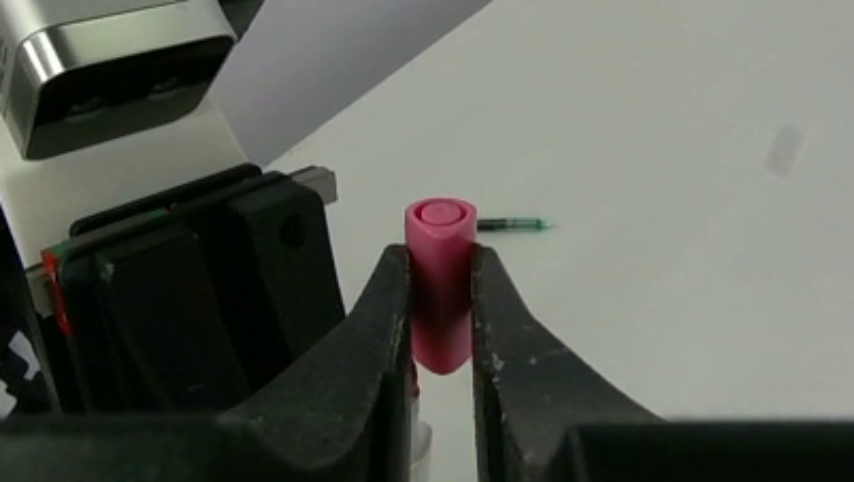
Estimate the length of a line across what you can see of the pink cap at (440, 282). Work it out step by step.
Actual size ≈ 3.0 cm
Opposite edges: (440, 199), (440, 374)
Apparent size = 374 − 199 = 175 px
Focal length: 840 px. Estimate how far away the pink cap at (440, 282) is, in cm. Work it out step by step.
Distance = focal length × actual size ÷ apparent size = 840 × 3.0 ÷ 175 = 14.4 cm
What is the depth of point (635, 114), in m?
0.681
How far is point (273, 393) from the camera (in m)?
0.086
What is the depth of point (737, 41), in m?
0.710
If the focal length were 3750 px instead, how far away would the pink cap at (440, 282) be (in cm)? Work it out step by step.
Distance = focal length × actual size ÷ apparent size = 3750 × 3.0 ÷ 175 = 64.3 cm
